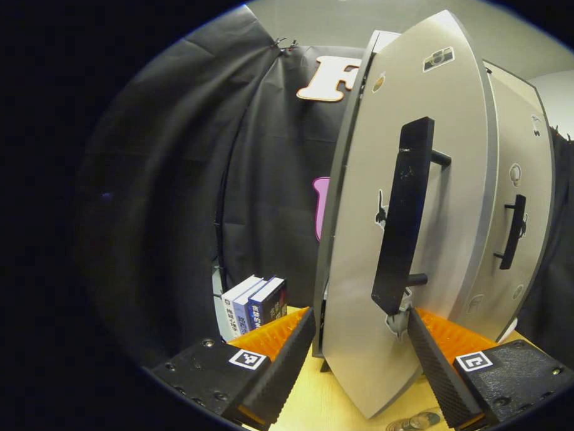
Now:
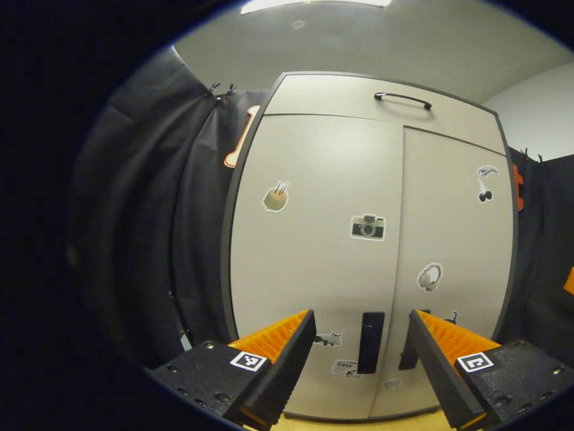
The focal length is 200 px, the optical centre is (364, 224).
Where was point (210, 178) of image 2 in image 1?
[276, 109]
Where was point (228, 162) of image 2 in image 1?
[301, 95]
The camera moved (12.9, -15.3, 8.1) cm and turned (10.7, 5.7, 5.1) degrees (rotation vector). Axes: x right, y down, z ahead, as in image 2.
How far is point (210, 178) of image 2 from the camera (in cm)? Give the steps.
In image 1: (276, 109)
Lens distortion: too large to triangulate
Depth ≈ 53.7 cm
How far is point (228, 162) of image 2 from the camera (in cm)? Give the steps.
In image 1: (301, 95)
Lens distortion: too large to triangulate
Depth ≈ 52.8 cm
